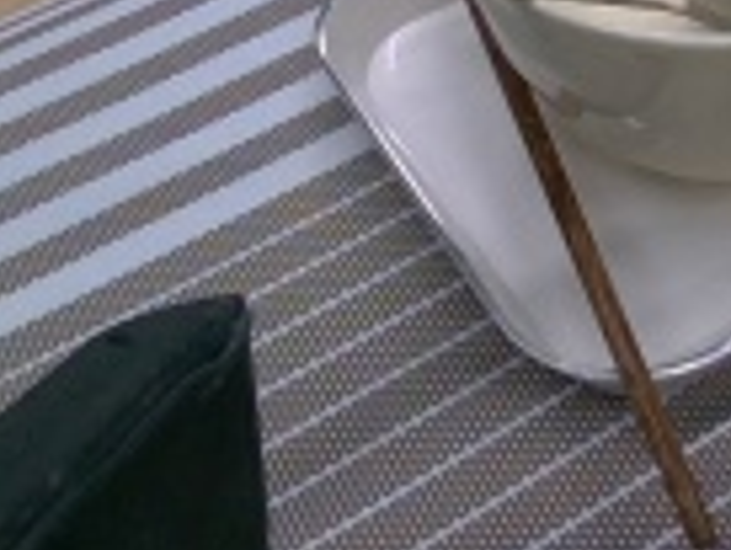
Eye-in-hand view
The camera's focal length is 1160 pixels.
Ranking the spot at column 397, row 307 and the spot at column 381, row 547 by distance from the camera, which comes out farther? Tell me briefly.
Looks like the spot at column 397, row 307.

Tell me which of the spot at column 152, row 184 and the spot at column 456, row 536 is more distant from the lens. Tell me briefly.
I'd go with the spot at column 152, row 184.

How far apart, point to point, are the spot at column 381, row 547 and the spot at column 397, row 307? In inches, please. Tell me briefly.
Looks like 2.2 inches.

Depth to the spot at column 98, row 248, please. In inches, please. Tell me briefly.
Approximately 11.6 inches.

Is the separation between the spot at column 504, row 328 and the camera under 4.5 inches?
No

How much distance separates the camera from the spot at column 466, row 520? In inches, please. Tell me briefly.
Approximately 8.8 inches.

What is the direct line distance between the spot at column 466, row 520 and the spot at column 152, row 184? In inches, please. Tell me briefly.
Estimated: 5.0 inches.

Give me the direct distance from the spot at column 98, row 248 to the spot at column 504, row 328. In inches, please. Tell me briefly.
It comes to 4.4 inches.

